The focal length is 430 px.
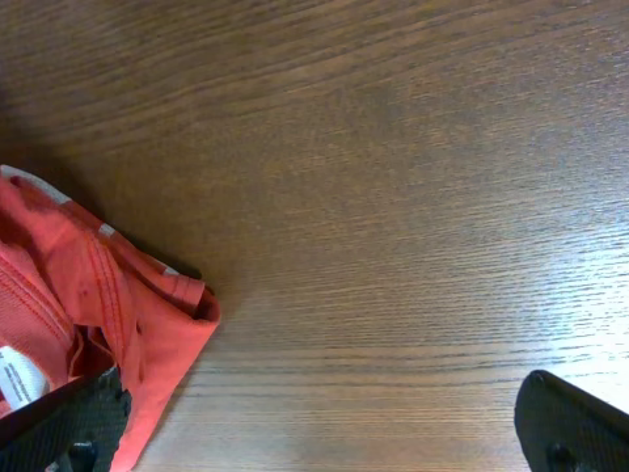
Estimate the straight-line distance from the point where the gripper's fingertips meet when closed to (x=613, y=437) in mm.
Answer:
54

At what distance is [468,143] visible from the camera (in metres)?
0.18

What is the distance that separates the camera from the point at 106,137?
0.22 metres

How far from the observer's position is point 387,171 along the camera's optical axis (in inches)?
7.72

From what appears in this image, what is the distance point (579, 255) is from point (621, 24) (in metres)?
0.10

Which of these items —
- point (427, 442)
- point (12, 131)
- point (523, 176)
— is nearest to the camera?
point (523, 176)

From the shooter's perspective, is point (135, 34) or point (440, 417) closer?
point (135, 34)

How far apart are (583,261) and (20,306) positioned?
25.2cm

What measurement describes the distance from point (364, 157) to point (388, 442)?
0.18m

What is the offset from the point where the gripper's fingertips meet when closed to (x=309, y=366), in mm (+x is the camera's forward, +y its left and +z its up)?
(160, 4, -43)

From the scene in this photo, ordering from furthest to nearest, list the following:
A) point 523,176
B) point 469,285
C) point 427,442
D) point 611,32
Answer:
1. point 427,442
2. point 469,285
3. point 523,176
4. point 611,32

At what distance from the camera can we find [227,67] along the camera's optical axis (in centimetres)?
19.3

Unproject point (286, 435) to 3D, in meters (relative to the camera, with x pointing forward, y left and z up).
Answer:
(0.284, 0.019, -0.134)

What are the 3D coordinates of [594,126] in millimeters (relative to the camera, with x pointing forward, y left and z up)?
(169, -114, 45)

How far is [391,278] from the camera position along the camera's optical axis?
0.716 feet

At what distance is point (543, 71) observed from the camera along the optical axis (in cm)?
16.5

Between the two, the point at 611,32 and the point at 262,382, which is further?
the point at 262,382

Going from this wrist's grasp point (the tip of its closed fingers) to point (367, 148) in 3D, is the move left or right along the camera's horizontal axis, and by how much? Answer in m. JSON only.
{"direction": "right", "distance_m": 0.023}

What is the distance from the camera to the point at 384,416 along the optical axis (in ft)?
0.84

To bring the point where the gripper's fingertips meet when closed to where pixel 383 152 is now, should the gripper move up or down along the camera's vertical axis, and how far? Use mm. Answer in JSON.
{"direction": "up", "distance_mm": 72}

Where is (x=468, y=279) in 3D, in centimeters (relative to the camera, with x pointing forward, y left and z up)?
(20.9, -7.6, -2.2)

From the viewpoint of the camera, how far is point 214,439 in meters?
0.30

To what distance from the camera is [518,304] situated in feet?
0.69

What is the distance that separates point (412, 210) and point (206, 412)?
201 millimetres

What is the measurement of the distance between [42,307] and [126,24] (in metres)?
0.13

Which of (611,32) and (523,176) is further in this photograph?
(523,176)

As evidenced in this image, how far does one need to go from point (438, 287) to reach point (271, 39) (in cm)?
14.1
